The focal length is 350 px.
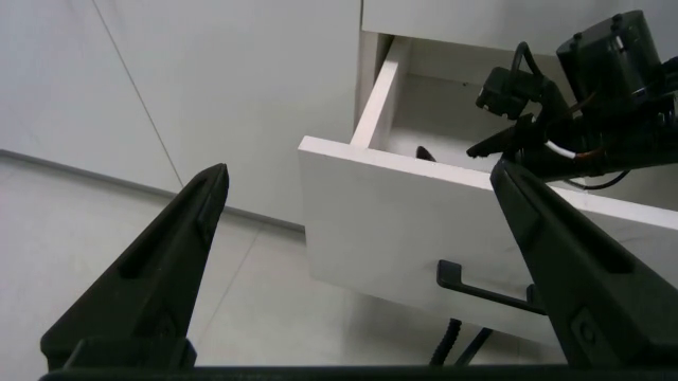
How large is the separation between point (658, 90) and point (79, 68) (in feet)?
2.404

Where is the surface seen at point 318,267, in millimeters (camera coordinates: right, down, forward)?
(-22, 80, 369)

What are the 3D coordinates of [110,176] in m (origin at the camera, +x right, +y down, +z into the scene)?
(-0.508, -0.035, 0.764)

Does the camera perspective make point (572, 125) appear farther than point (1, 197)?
No

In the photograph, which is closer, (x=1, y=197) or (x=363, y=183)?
(x=363, y=183)

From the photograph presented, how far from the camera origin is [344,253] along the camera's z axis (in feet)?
1.104

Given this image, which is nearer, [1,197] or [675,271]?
[675,271]

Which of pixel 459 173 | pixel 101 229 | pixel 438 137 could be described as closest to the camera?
pixel 459 173

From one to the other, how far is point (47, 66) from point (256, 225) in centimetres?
47.4

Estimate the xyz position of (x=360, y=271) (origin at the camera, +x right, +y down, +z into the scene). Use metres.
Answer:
(0.023, 0.081, 0.353)

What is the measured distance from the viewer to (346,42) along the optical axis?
1.355ft

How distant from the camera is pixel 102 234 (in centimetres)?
77.7

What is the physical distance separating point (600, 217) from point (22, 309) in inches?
37.31

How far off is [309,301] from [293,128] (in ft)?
1.184

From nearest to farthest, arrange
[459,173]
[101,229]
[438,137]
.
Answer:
[459,173] → [438,137] → [101,229]

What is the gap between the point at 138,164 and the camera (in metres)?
0.704

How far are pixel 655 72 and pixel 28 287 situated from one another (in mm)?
1022

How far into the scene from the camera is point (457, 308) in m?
0.362

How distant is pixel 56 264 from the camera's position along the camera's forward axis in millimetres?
737

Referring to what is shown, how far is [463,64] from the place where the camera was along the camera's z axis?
0.572 m

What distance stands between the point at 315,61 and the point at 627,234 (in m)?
0.365

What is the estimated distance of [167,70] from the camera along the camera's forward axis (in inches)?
20.17

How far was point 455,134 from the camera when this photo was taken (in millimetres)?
529
